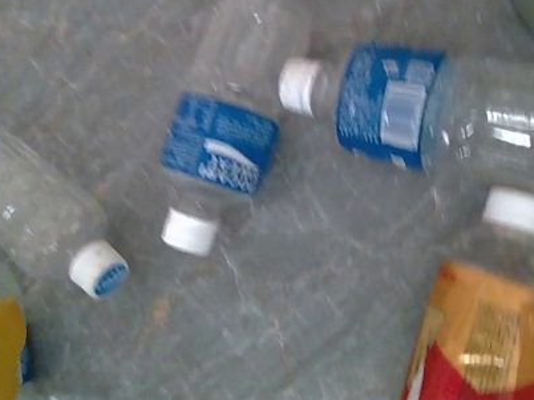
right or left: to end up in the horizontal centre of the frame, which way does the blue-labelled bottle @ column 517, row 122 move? Left
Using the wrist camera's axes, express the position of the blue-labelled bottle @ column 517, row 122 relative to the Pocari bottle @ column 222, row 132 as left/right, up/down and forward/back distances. Right 13.8 centimeters, up 0.4 centimeters and back 6.1 centimeters
